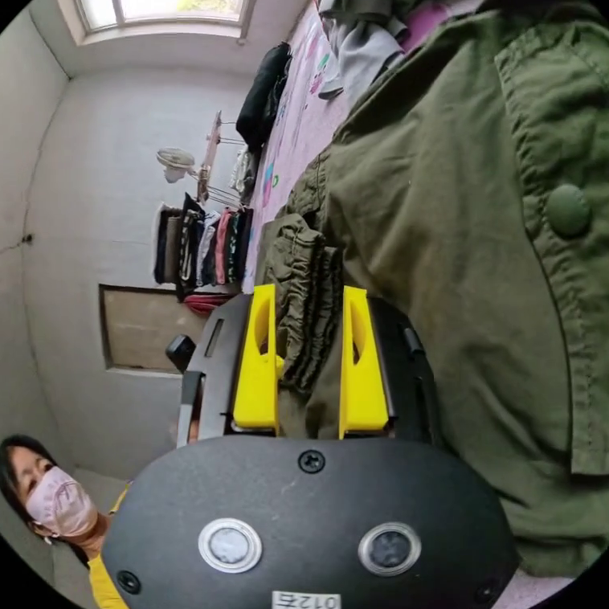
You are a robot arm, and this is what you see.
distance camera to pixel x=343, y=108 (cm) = 25.0
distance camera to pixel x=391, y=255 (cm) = 12.3
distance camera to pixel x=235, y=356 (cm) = 7.8
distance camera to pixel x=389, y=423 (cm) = 6.3
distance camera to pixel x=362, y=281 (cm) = 17.3
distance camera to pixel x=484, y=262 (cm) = 6.8
